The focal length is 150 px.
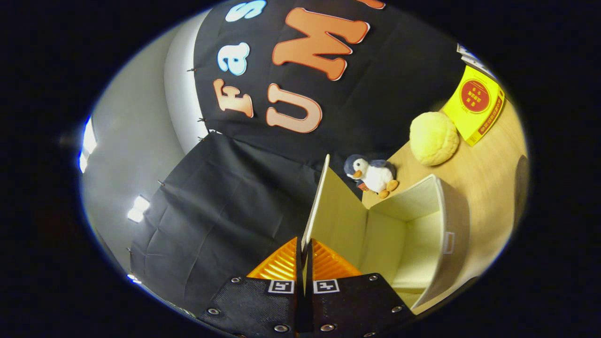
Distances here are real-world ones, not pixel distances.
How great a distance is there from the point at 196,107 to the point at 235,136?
727 mm

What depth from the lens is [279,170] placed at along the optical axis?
101.7 cm

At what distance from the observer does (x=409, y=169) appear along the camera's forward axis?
1.521 feet

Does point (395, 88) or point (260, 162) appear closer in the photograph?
point (395, 88)

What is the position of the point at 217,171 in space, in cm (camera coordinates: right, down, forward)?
(-59.9, -3.2, 93.4)

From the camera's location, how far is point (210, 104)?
861 mm

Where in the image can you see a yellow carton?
(476,105)

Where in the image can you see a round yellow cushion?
(434,138)

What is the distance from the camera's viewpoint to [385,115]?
538mm

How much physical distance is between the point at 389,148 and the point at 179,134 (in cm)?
285.4

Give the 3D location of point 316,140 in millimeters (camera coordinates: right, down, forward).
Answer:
(67, -224, 847)

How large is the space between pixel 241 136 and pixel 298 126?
52.2cm

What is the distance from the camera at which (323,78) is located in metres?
0.489

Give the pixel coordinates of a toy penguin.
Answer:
(373, 174)

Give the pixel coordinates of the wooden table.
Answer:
(483,178)

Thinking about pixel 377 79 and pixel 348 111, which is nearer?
pixel 377 79

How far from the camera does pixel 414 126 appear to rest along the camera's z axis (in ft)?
1.100

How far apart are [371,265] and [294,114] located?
768 millimetres

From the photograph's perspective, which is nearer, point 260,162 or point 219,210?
point 219,210

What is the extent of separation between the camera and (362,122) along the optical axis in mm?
622

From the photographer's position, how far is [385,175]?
0.494 meters
